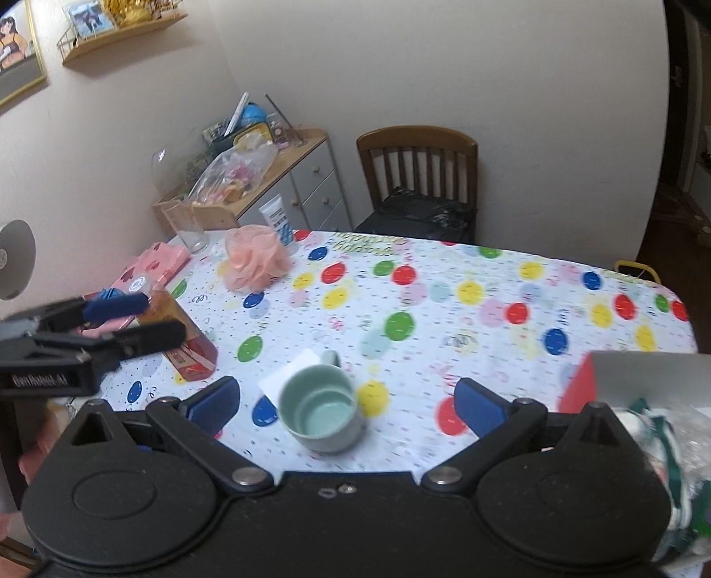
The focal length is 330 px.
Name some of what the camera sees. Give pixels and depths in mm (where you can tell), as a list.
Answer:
- white tube (277,218): 613 mm
- pink bath pouf (255,260): 565 mm
- pale green mug (322,409): 395 mm
- wooden chair (417,178): 1176 mm
- folded pink cloth (149,271)
- red box (577,389): 267 mm

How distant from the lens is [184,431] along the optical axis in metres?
0.070

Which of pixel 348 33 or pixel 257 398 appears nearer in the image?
pixel 257 398

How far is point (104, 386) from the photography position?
1.727 feet

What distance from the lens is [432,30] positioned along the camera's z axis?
0.759 m

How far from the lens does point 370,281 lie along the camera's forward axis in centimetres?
55.6

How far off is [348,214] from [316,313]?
0.995 m

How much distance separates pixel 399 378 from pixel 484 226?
1.030m

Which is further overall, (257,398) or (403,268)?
(403,268)

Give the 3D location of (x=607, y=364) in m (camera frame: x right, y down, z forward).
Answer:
(0.262, 0.062, 0.256)

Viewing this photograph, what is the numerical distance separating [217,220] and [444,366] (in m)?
0.706

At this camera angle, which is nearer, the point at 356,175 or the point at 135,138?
the point at 135,138

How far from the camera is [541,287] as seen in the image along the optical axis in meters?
0.457

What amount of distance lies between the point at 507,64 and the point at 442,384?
1.001 m

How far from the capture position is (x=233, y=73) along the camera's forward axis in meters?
1.075

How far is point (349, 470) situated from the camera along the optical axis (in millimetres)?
344

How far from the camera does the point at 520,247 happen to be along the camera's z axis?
1228 mm

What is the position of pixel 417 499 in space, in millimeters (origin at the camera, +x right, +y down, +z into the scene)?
(12, 34, 50)
